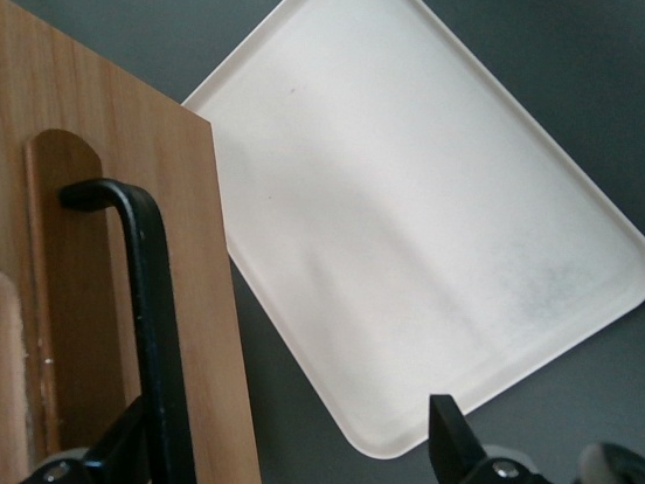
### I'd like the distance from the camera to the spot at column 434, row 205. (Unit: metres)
0.370 metres

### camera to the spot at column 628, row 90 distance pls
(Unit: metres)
0.327 metres

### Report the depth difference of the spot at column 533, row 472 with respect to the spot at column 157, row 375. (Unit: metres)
-0.028 metres

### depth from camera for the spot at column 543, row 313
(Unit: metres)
0.336 metres

